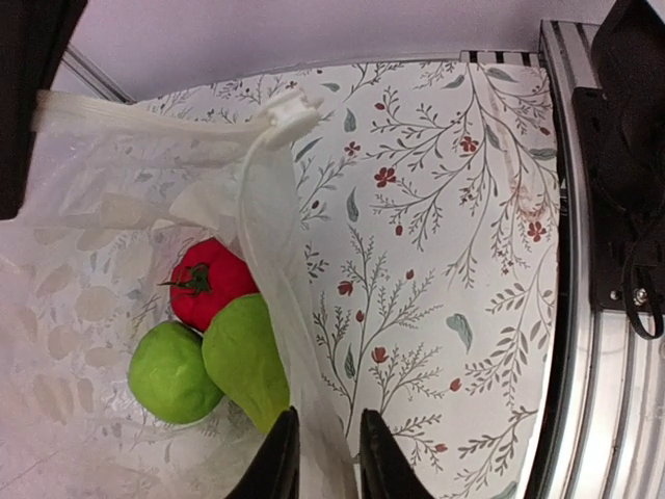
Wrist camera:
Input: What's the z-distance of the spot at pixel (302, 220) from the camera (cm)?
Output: The distance between the lens and the spot at pixel (302, 220) is 30.0 cm.
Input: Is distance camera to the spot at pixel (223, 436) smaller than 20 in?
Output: Yes.
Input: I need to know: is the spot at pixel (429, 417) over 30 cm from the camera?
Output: No.
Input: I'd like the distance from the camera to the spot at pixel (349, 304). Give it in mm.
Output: The camera is separated from the spot at pixel (349, 304) by 259 mm.
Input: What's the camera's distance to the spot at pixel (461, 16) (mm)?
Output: The spot at pixel (461, 16) sits 321 mm from the camera.
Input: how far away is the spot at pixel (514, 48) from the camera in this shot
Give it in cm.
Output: The spot at pixel (514, 48) sits 33.3 cm from the camera.
